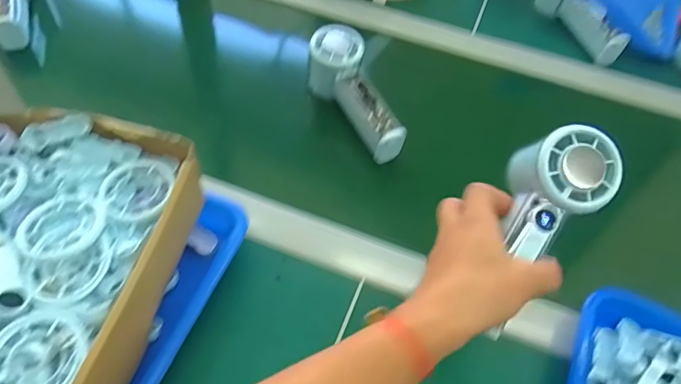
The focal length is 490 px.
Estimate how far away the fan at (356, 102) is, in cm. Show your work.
Endpoints: (318, 27), (384, 163)
Real span ≈ 16.2 cm
Apparent span = sqrt((384 - 318)^2 + (163 - 27)^2) = 151 px
Distance = focal length * real span / apparent span = 490 * 16.2 / 151 = 52.6 cm
